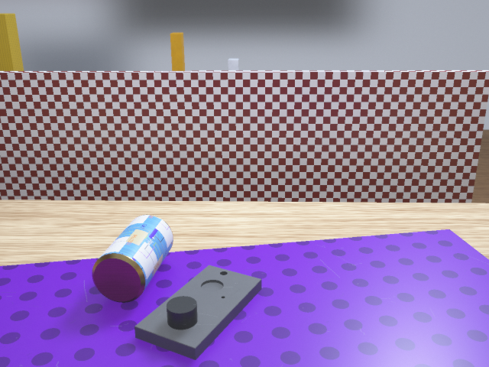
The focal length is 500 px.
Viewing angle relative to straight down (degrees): 70°
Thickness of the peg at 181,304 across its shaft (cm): 3.3 centimeters
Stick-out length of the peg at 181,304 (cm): 2.0 centimeters
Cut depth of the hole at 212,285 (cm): 0.4 centimeters
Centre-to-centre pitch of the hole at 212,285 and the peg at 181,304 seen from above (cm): 7.6 centimeters
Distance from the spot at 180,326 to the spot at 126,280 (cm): 9.9 centimeters
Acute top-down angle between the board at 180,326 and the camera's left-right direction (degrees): 62°
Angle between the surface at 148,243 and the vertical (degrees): 47°
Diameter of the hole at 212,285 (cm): 2.8 centimeters
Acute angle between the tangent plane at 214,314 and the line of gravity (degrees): 90°
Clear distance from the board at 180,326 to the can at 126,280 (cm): 3.1 centimeters
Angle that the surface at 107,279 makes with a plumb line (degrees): 0°
